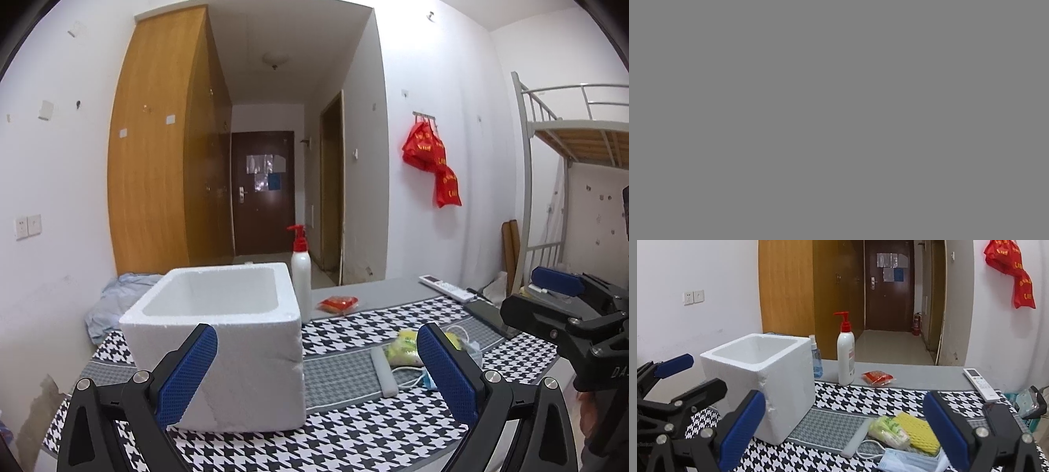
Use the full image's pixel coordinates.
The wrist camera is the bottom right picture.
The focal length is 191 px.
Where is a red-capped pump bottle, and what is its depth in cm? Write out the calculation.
Pixel: (845, 352)
Endpoints: (843, 311), (848, 384)
Apparent span = sqrt((848 - 843)^2 + (384 - 311)^2) = 73 px
Actual span ≈ 19.9 cm
Depth = focal length * actual span / apparent span = 191 * 19.9 / 73 = 52.1 cm
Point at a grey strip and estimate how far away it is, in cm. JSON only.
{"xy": [856, 439], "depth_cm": 30.7}
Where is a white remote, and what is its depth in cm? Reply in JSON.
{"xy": [981, 384], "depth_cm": 42.2}
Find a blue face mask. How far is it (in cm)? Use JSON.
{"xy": [911, 464], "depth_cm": 22.8}
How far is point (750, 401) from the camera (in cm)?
9.2
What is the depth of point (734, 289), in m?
1.377
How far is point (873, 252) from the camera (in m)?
3.670
